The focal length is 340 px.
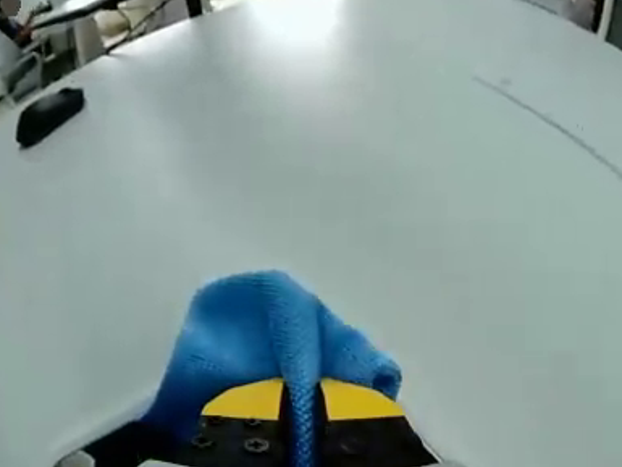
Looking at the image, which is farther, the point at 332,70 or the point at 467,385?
the point at 332,70

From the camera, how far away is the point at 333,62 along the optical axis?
1.032 feet

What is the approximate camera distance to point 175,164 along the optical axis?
0.749ft

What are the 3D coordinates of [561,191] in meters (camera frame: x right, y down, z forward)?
(0.177, -0.029, 0.192)

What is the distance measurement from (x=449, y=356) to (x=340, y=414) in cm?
7.4

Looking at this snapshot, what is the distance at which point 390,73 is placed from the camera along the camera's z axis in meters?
0.29

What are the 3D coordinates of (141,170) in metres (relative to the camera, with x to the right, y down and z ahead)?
(-0.125, -0.047, 0.227)

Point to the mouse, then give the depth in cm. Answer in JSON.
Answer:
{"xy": [50, 113], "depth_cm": 28.6}

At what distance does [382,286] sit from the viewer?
0.525 feet

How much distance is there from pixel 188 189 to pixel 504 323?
20.0 cm

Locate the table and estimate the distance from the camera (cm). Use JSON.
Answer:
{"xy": [430, 125], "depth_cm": 23.8}

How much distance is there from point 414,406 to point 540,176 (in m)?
0.18

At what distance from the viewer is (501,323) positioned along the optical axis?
142mm

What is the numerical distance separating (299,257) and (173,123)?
17.8 centimetres

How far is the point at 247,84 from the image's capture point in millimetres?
294

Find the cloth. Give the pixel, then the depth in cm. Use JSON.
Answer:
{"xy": [264, 343], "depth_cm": 12.4}

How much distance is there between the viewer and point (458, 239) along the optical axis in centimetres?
17.4

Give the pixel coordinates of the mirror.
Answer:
(113,456)

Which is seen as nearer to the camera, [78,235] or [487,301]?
[487,301]

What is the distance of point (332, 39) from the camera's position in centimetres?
35.7

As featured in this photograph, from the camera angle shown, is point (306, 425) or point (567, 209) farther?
point (567, 209)
